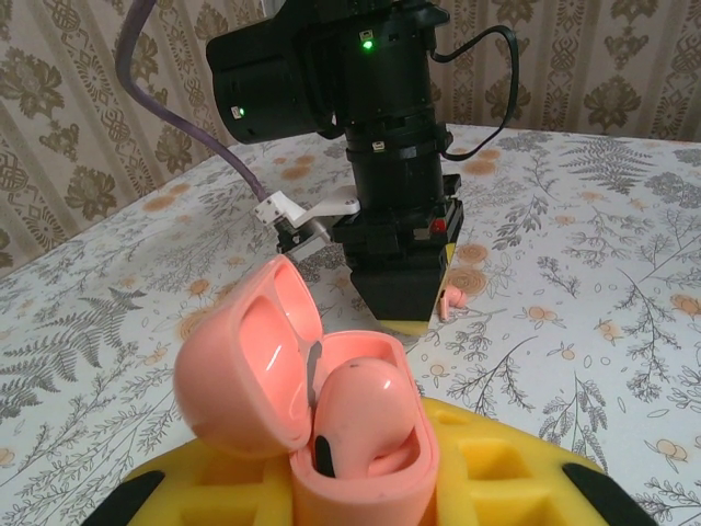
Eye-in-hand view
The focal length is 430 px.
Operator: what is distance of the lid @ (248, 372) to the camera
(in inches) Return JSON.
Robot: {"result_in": 2}
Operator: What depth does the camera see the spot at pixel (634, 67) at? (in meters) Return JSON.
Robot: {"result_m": 0.55}
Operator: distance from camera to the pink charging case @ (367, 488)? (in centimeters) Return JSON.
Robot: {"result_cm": 5}
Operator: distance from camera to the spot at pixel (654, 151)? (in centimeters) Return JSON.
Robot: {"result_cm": 50}
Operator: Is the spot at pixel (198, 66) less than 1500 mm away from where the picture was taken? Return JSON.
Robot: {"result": true}
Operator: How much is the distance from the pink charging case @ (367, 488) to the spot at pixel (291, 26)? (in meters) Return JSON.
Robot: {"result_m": 0.24}
